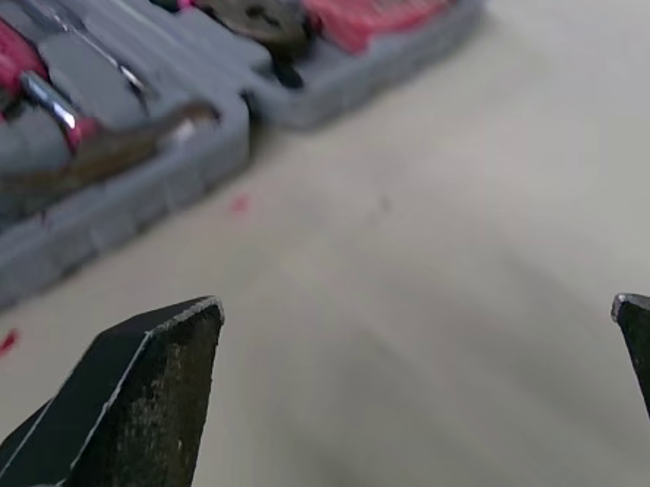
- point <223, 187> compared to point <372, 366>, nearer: point <372, 366>
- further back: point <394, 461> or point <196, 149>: point <196, 149>
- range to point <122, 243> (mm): 184
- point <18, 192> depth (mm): 180
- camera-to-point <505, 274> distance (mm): 166
